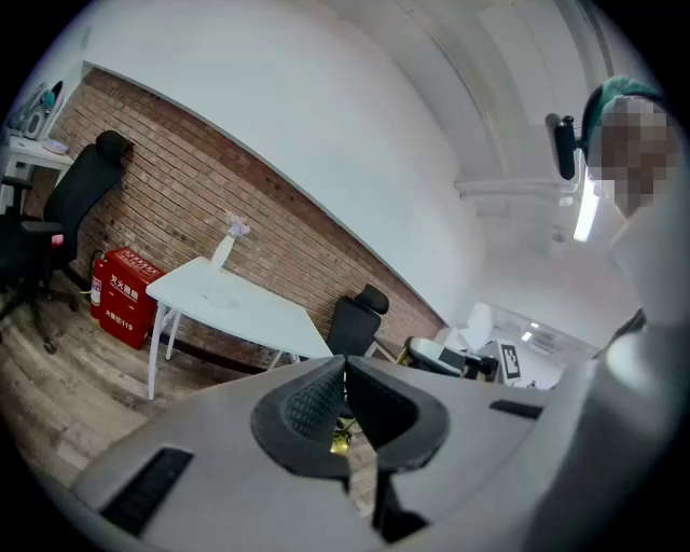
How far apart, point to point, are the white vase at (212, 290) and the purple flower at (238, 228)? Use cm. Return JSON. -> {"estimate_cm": 36.6}
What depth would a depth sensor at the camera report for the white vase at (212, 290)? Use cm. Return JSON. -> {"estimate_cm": 60.8}
